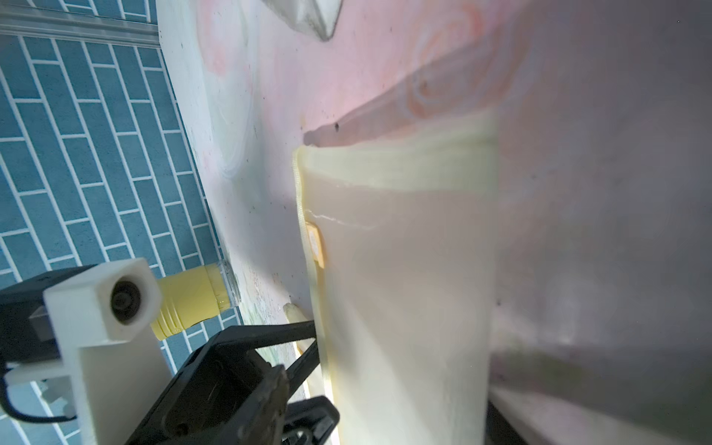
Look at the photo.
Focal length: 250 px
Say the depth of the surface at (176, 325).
~49.7 centimetres

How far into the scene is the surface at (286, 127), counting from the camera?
~15.1 centimetres

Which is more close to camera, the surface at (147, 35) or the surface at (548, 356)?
the surface at (548, 356)

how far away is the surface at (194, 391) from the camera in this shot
~12.3 centimetres

